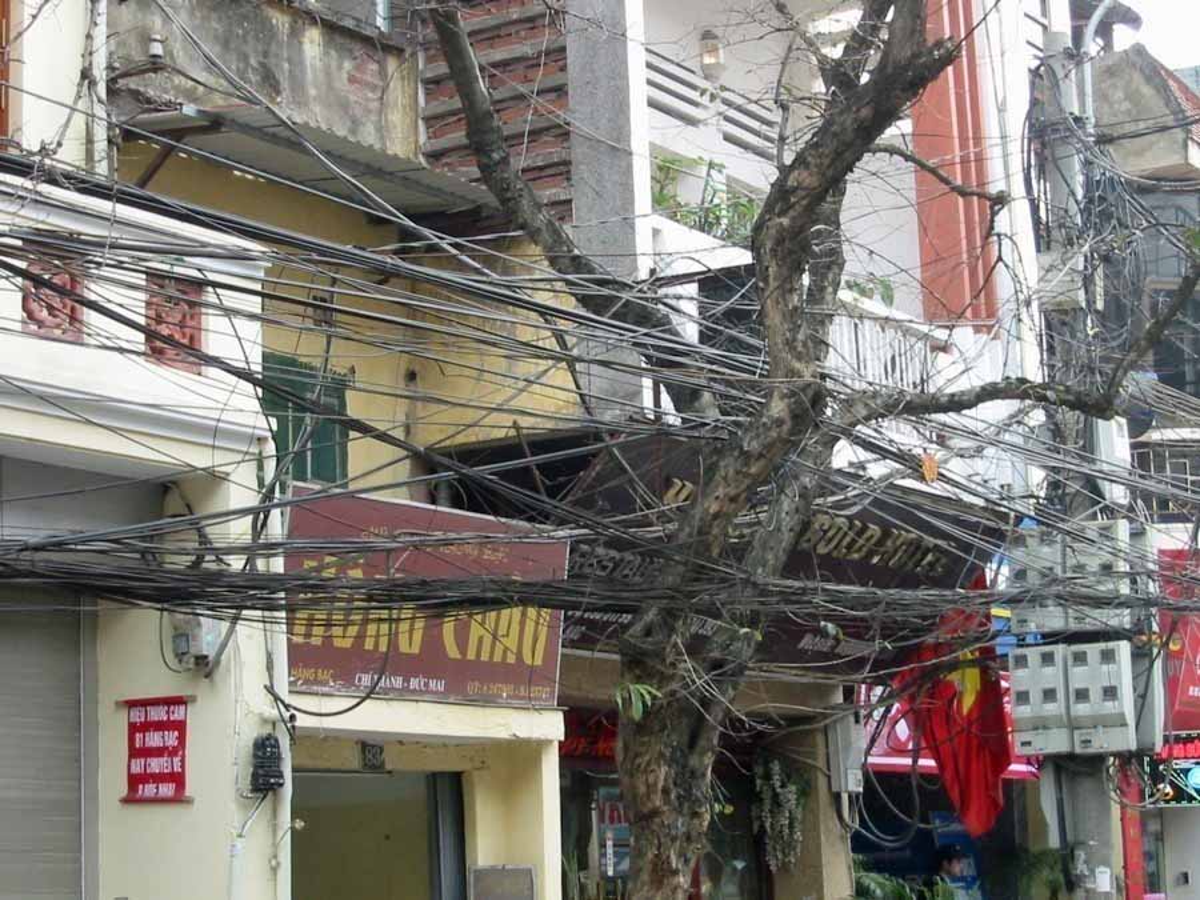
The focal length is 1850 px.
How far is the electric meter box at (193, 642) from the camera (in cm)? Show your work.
Endpoints: (197, 614), (197, 670)
Real span ≈ 26.8 cm
Apparent span = 670 - 614 = 56 px
Distance from the camera = focal length * real span / apparent span = 1850 * 26.8 / 56 = 885.4 cm
